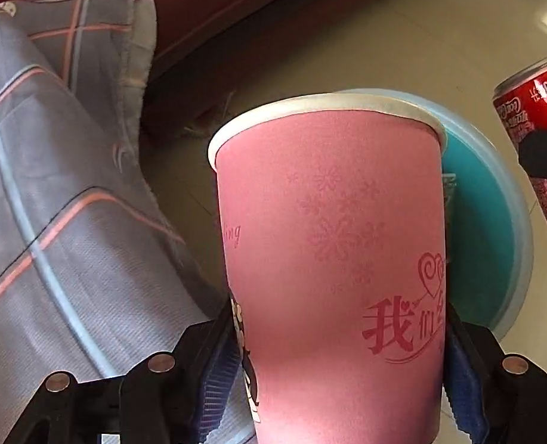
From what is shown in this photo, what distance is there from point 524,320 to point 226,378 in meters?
0.743

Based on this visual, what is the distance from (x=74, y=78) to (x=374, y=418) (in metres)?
0.428

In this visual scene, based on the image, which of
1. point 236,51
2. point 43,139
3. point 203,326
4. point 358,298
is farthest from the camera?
point 236,51

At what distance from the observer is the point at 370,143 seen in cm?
7.9

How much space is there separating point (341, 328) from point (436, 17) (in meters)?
1.150

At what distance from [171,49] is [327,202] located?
43.8 centimetres

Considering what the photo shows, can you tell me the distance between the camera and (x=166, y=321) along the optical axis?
0.174 metres

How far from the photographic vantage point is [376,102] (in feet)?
0.257

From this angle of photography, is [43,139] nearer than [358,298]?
No

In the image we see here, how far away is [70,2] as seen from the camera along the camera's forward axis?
0.346 m

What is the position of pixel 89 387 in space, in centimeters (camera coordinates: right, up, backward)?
(-4.9, -4.2, -7.9)

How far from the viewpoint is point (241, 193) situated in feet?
0.296

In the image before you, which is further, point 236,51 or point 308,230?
point 236,51

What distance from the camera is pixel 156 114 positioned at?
1.837 ft

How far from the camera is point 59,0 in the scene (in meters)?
0.344

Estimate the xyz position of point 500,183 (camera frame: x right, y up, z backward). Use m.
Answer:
(0.184, 0.031, -0.257)

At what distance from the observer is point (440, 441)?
538mm

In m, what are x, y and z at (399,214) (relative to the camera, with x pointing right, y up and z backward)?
(0.028, 0.002, -0.080)

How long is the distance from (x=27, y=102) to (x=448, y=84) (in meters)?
0.902

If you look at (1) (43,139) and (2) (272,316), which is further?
(1) (43,139)

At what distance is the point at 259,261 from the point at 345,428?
0.153 feet

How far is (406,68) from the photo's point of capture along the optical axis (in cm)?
82.9

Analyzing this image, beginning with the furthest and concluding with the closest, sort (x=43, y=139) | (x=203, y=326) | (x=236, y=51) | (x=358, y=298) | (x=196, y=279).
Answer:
(x=236, y=51) > (x=196, y=279) > (x=43, y=139) > (x=203, y=326) > (x=358, y=298)
